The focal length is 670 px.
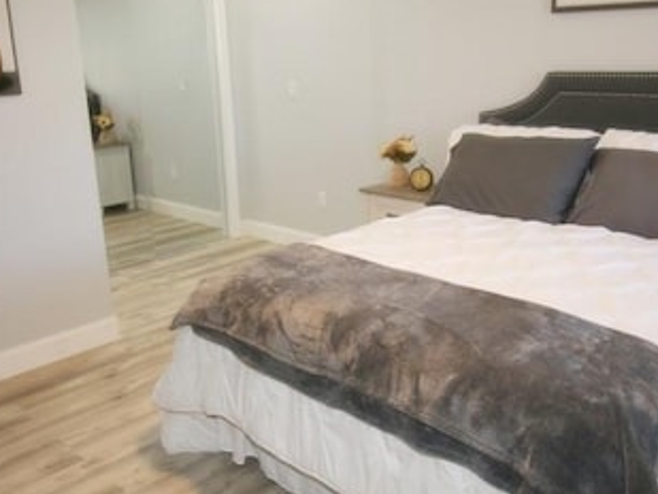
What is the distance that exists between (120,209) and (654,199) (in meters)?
4.88

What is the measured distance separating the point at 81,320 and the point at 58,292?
0.20 metres

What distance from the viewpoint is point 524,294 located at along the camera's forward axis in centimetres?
202

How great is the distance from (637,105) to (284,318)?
6.61ft

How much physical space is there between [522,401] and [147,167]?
16.9 feet

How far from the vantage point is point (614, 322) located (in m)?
1.80

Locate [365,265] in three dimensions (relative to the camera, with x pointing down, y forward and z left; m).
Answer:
(0.06, 2.32, -0.13)

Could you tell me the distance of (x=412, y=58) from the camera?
3943 millimetres

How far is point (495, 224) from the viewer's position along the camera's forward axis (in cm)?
280

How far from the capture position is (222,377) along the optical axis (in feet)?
7.53

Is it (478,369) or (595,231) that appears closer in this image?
(478,369)

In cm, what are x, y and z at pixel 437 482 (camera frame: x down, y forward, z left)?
(59, 169, -28)

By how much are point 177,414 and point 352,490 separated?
85cm

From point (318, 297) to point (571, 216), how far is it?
1312 mm

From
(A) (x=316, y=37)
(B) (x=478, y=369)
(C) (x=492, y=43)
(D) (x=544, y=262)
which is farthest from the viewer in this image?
(A) (x=316, y=37)

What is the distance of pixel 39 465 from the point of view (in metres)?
2.52

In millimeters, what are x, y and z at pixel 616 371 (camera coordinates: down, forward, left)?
(290, 1556, -673)

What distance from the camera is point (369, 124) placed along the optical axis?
14.1 ft

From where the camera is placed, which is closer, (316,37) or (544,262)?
(544,262)

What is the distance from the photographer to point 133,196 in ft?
20.6

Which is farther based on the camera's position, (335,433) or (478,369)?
(335,433)

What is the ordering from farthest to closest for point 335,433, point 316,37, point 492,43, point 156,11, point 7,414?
point 156,11 → point 316,37 → point 492,43 → point 7,414 → point 335,433

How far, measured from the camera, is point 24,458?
2567mm
